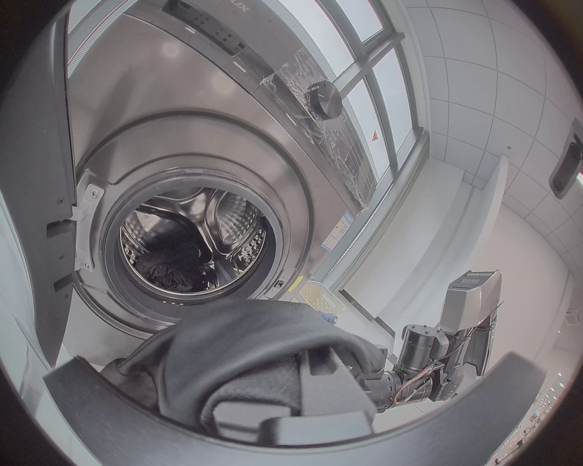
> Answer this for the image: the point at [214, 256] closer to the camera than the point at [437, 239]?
Yes
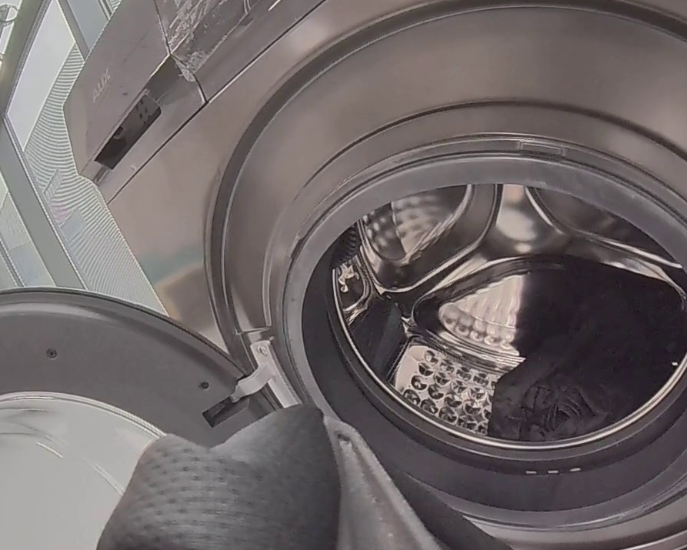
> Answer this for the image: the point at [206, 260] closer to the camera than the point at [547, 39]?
No
